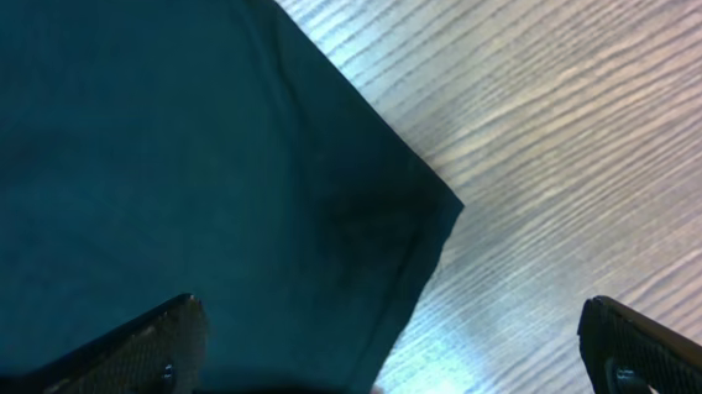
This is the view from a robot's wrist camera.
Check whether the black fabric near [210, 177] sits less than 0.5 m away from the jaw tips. yep
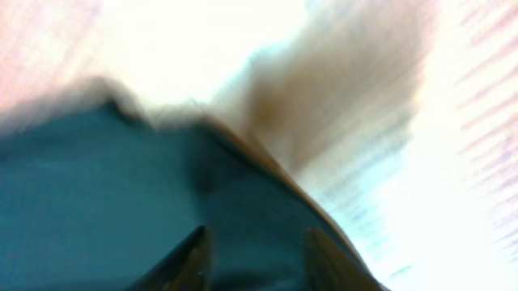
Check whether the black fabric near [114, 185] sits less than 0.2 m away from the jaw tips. yep
